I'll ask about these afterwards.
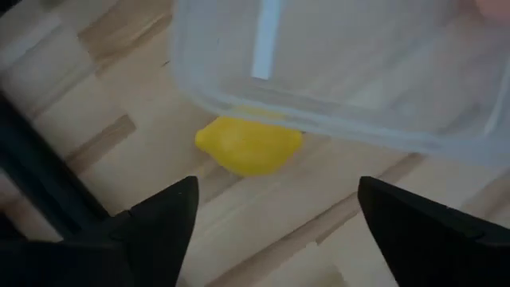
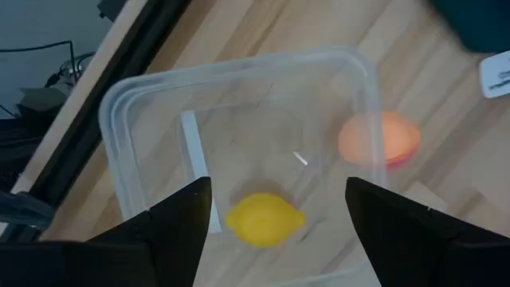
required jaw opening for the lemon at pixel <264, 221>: 5 centimetres
